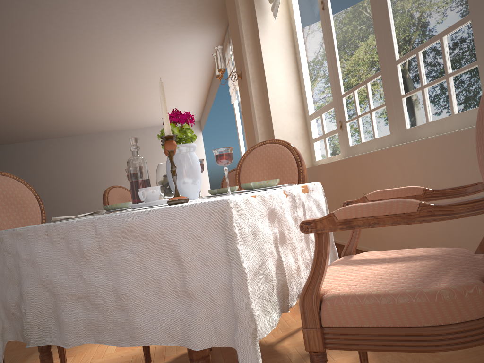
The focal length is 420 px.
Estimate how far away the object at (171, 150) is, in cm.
112.8
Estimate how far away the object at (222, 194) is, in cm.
158.4
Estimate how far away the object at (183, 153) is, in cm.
131.6
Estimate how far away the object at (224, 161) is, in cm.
121.4
